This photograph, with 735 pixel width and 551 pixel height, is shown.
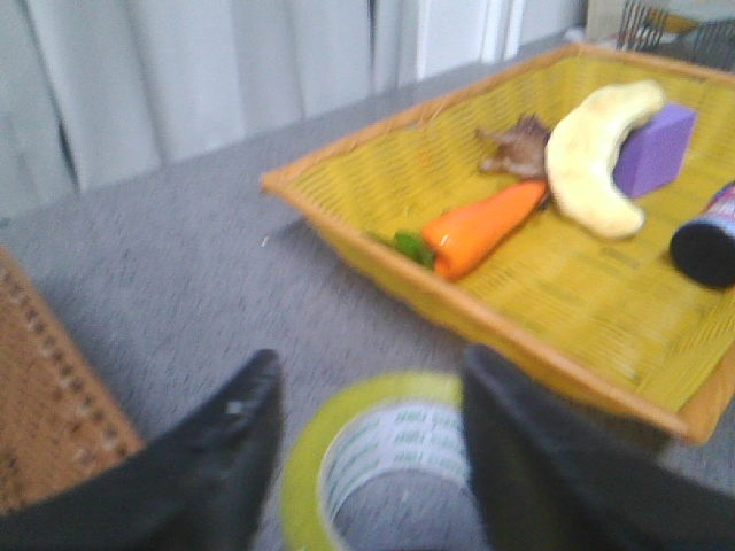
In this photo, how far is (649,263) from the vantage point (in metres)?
0.404

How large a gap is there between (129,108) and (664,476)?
50.5 cm

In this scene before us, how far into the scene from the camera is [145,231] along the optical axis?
445 mm

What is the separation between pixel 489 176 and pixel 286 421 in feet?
0.950

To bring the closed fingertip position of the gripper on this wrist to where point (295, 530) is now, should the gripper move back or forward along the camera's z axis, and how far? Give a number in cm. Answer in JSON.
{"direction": "forward", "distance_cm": 9.6}

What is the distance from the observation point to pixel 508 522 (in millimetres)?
96

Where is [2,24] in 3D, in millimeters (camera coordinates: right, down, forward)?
(-250, -156, 391)

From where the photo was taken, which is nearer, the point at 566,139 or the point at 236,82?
the point at 566,139

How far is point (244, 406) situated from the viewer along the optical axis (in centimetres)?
9.4

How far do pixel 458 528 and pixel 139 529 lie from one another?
0.224 meters

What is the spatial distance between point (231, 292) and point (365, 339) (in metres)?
0.103

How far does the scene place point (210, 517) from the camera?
0.080 meters

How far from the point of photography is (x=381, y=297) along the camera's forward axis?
1.255 ft

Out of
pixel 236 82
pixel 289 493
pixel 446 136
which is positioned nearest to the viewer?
pixel 289 493

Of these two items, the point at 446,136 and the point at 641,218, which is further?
the point at 446,136

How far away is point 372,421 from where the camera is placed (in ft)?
0.848

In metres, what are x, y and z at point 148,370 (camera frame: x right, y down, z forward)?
(-0.128, 0.069, 0.331)

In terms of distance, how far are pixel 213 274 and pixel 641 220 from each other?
309 mm

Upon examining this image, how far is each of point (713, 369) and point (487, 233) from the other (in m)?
0.161

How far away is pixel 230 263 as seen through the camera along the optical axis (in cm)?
41.4

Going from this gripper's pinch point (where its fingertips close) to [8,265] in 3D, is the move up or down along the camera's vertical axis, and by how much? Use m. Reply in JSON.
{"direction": "up", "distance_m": 0.026}

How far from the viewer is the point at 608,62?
0.560 m

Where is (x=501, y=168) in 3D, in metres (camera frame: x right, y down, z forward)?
(0.115, -0.073, 0.489)

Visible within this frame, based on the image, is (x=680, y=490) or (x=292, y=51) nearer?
(x=680, y=490)

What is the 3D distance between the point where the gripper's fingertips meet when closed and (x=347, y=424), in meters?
0.141

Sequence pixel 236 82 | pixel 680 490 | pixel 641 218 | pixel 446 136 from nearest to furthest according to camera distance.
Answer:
pixel 680 490 < pixel 641 218 < pixel 446 136 < pixel 236 82

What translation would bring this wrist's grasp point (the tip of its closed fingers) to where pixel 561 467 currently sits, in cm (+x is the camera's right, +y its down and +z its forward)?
(2.8, -0.3, -3.6)
